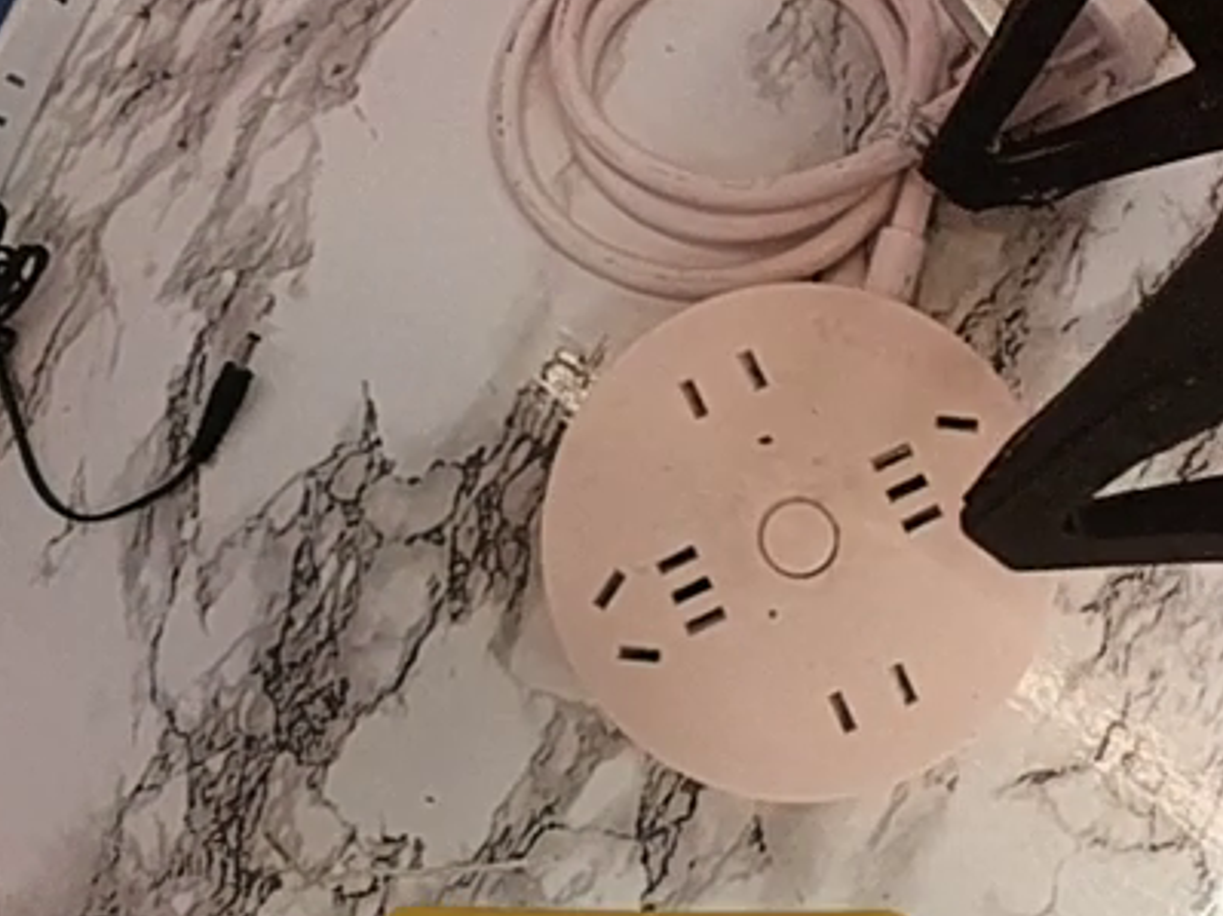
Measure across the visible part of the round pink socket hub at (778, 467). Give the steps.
Real size ~ 10.0 cm
Endpoints: (751, 289), (830, 798)
Size in pixels = sqrt((830 - 751)**2 + (798 - 289)**2) = 515 px
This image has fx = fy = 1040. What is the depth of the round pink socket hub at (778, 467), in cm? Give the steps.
Distance = focal length * real size / size in pixels = 1040 * 10.0 / 515 = 20.2 cm
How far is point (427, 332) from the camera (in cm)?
23.7
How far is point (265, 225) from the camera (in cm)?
24.5
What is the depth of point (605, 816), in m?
0.230
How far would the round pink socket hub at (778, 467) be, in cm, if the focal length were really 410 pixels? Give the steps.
Distance = focal length * real size / size in pixels = 410 * 10.0 / 515 = 8.0 cm
